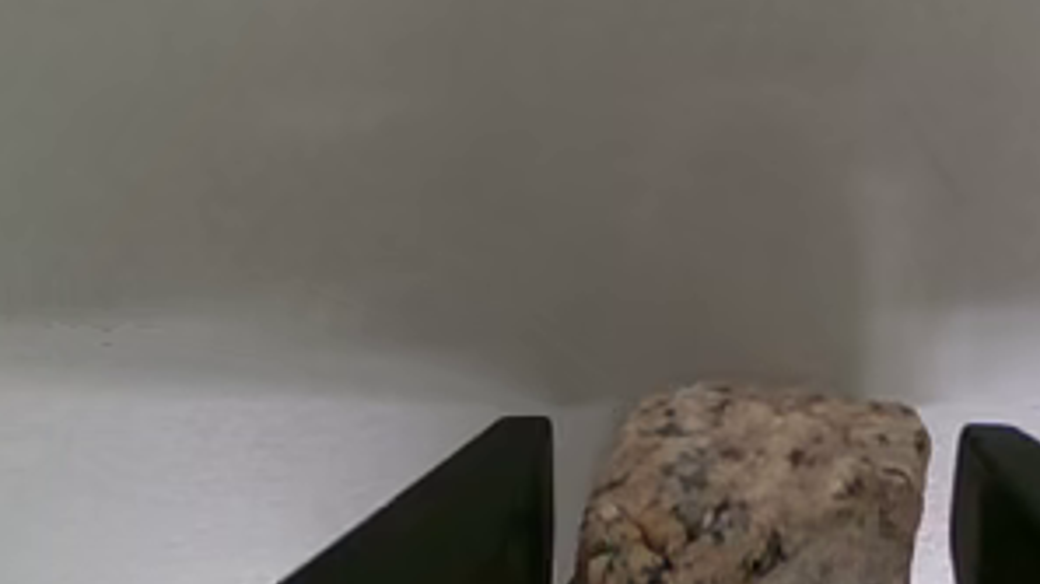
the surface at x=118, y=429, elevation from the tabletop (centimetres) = 0.0
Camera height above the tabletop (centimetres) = 11.2
